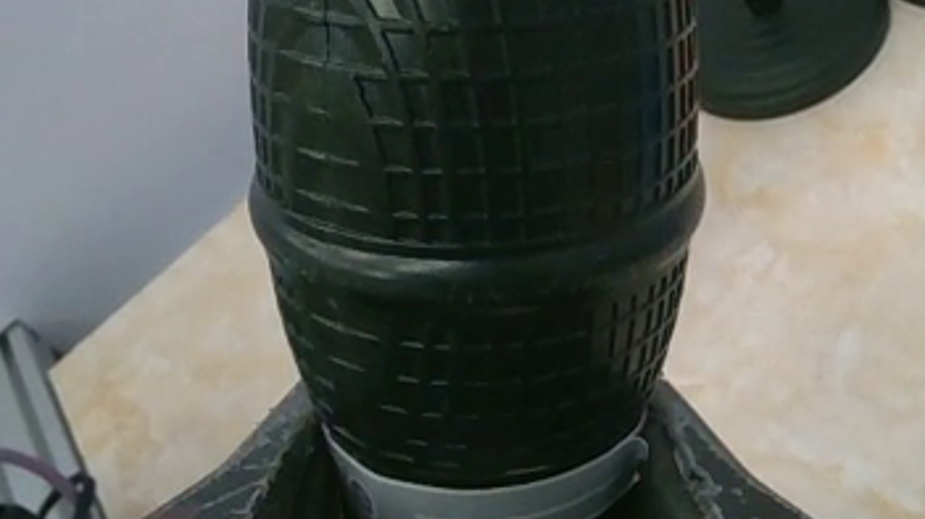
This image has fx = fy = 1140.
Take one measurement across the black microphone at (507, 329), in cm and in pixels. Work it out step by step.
Actual size ≈ 3.7 cm
Edge pixels: (285, 329), (673, 329)
Size in pixels = 673 - 285 = 388 px
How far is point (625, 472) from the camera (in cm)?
12.0
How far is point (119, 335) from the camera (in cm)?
67.4
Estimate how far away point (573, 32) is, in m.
0.09
